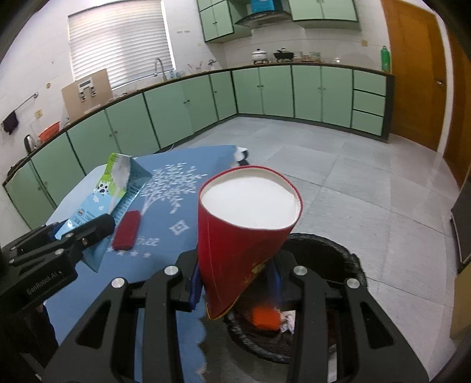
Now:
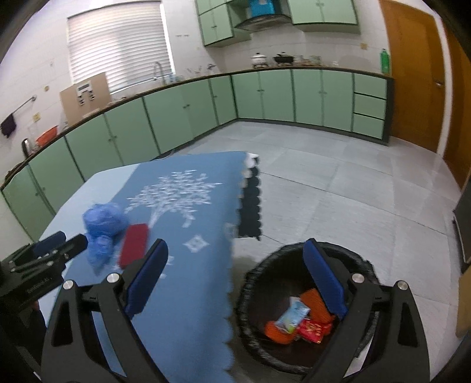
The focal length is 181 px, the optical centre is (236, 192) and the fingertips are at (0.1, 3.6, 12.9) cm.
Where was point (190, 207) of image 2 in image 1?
[178, 196]
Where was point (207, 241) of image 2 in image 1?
[189, 225]
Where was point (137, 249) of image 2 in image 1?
[129, 232]
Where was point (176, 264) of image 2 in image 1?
[160, 245]
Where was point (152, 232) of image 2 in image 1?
[143, 218]
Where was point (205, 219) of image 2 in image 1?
[190, 207]
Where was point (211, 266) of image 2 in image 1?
[190, 247]
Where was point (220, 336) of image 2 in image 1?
[196, 313]
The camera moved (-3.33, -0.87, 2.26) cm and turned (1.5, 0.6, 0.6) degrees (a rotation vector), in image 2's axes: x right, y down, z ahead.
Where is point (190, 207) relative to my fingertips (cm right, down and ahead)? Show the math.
Match in image 1: (178, 196)
Lens distortion: too large to triangulate
Estimated depth ~ 29.6 cm
Right of the camera ~ -7.8 cm
Down from the camera ~ 2.5 cm
Offset = (right, down, depth) - fingertips = (-7.8, 2.5, 29.6) - (0.1, 3.6, 12.9) = (-7.9, -1.1, 16.7) cm
If I closed now, would that point be between the fingertips? no
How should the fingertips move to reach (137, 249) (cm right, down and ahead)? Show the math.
Match in image 1: (129, 232)
Lens distortion: too large to triangulate
Estimated depth ~ 22.3 cm
Right of the camera ~ -14.4 cm
Down from the camera ~ 8.1 cm
Offset = (right, down, depth) - fingertips = (-14.4, 8.1, 22.3) - (0.1, 3.6, 12.9) = (-14.5, 4.5, 9.4) cm
If I closed now, would that point be between the fingertips? no
